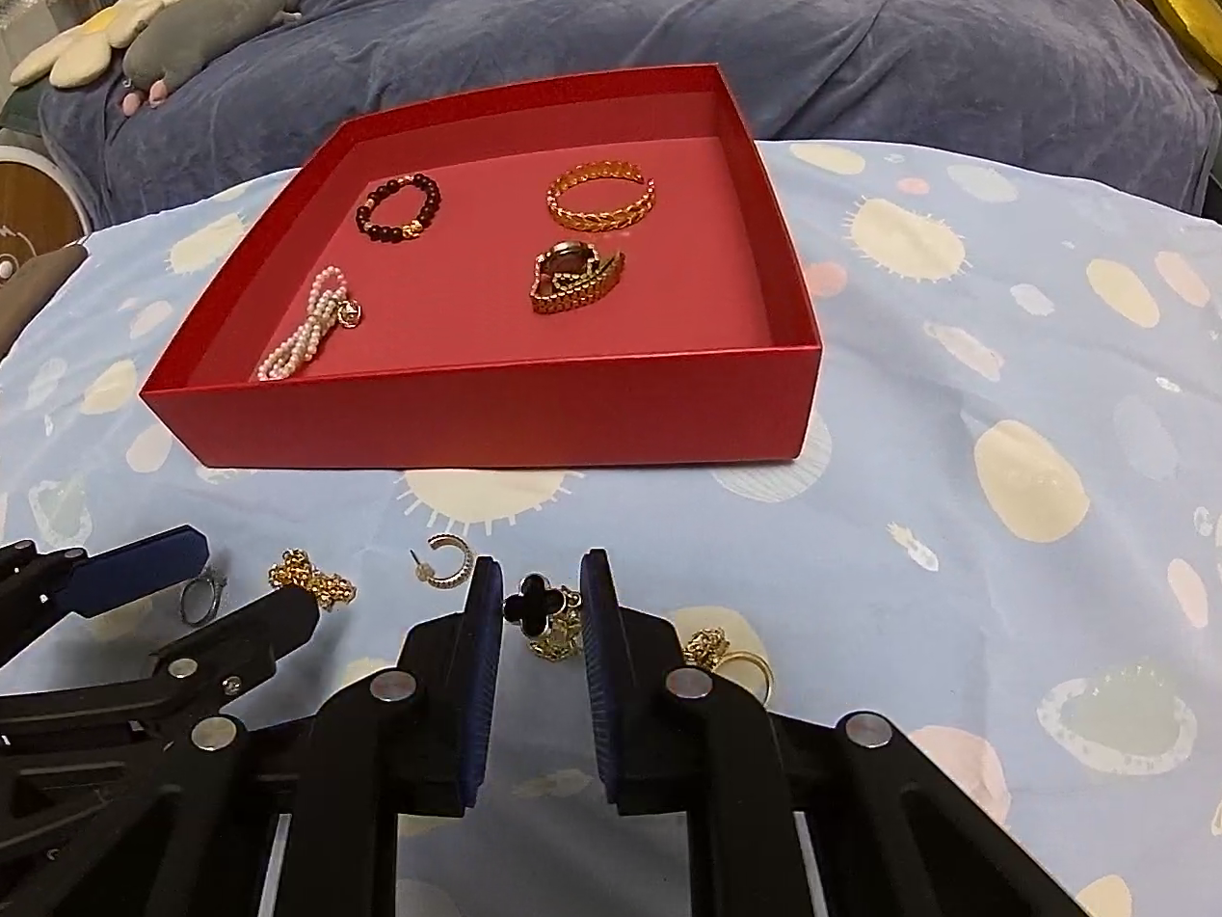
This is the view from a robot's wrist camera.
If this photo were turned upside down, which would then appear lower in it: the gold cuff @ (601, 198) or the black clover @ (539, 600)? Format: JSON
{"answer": "the gold cuff"}

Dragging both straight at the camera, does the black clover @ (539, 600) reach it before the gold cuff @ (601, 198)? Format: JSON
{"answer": "yes"}

